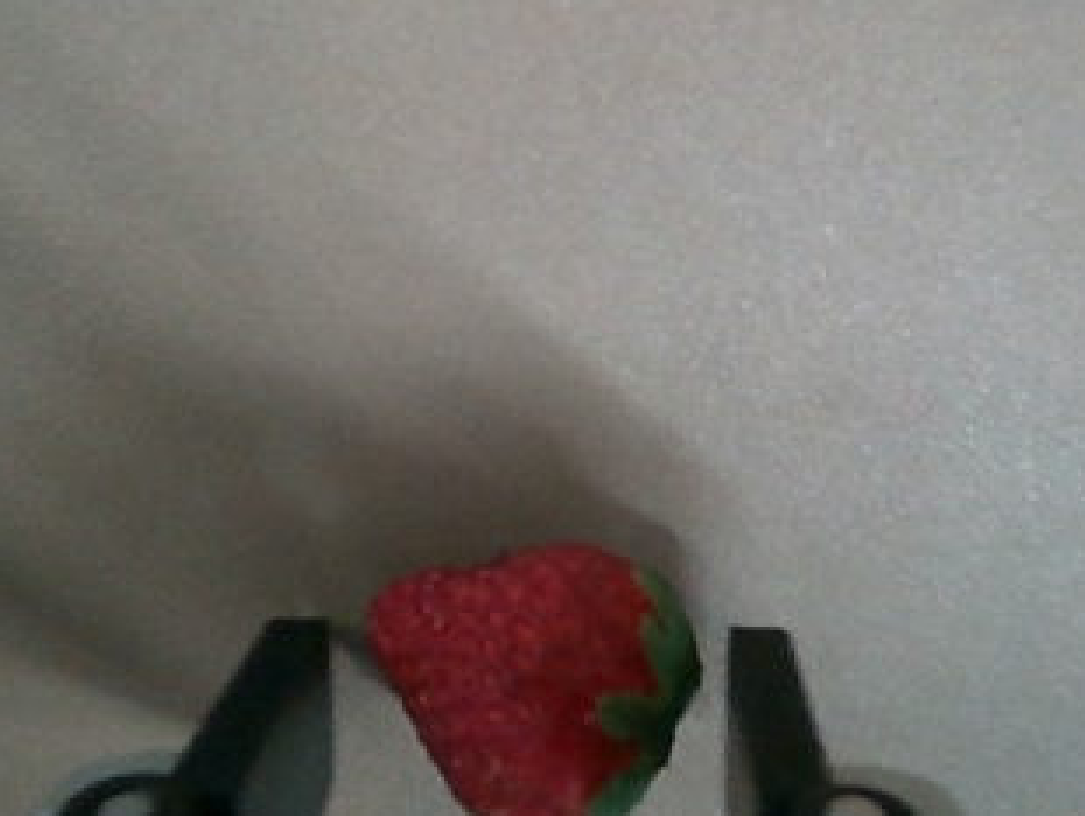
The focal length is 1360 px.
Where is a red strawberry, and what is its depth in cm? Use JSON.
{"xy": [544, 674], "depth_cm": 13.7}
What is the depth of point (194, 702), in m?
0.15
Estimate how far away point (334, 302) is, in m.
0.15
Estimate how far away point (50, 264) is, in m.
0.15
